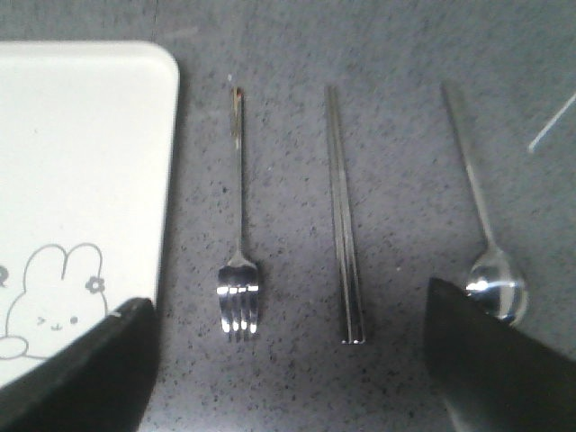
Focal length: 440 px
Q1. depth check: the point at x=404, y=154 vs the point at x=378, y=352, which is farther
A1. the point at x=404, y=154

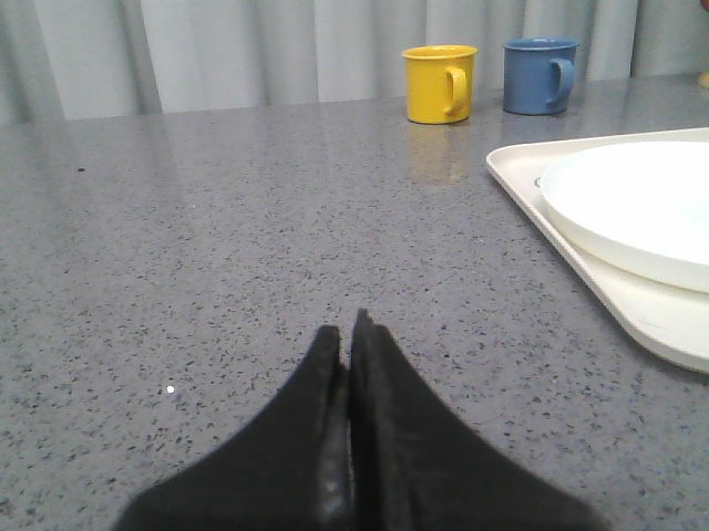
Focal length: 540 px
Q2. depth check: the point at x=628, y=403 vs the point at x=653, y=206, which is farther
A2. the point at x=653, y=206

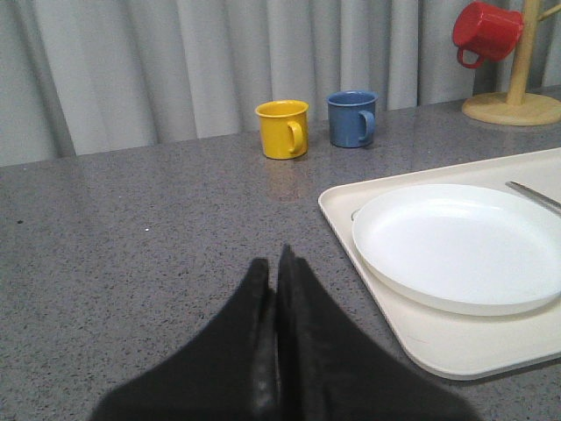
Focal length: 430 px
Q3. depth check: the point at x=194, y=83 vs the point at x=151, y=247, which is farther
A3. the point at x=194, y=83

